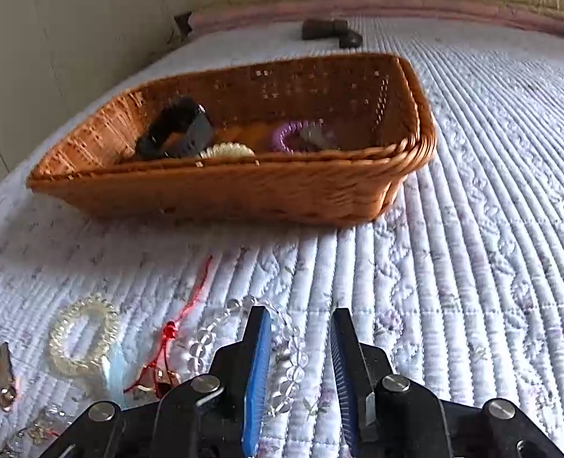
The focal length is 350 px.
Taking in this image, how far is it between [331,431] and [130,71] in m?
1.855

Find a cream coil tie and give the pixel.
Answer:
(226,151)

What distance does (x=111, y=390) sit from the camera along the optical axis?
0.145m

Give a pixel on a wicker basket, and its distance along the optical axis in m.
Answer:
[246,191], 0.185 m

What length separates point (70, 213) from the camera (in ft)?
0.928

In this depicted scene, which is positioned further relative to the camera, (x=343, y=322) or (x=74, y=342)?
(x=74, y=342)

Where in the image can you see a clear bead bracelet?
(212, 333)

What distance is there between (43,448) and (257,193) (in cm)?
18.5

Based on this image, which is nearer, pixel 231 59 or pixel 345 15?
pixel 231 59

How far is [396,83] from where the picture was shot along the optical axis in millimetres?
224

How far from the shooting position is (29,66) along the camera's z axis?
970 mm

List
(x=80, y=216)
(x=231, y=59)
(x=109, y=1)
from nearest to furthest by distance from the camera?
(x=80, y=216) < (x=231, y=59) < (x=109, y=1)

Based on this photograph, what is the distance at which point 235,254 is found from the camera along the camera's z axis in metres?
0.206

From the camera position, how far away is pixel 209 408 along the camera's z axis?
2.87 inches

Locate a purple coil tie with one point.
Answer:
(297, 135)

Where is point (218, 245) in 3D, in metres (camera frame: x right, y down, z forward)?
(-0.040, 0.010, 0.215)

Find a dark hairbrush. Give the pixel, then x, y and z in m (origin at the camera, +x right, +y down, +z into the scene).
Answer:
(331, 32), at (0.104, -0.433, 0.674)

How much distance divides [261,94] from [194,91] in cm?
7.1

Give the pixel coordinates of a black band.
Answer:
(178, 132)

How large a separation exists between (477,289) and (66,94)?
5.130 feet

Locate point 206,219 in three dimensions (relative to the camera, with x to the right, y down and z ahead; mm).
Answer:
(-50, -6, 230)

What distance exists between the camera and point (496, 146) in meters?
0.254

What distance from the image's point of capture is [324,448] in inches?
4.58
